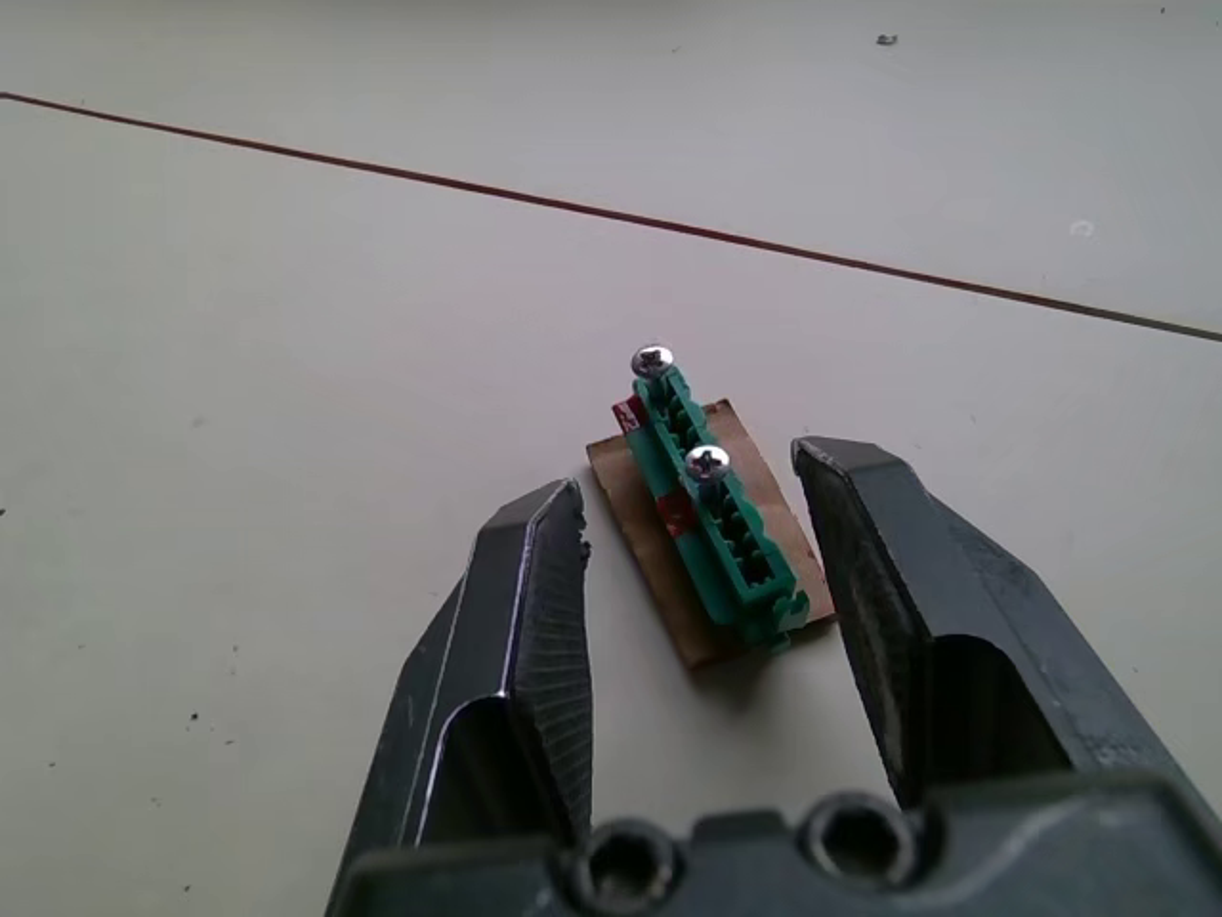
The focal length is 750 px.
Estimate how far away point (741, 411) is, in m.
0.128
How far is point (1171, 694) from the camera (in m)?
0.100
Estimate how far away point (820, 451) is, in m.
0.092
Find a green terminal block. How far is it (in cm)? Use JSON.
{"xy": [739, 572], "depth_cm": 9.6}
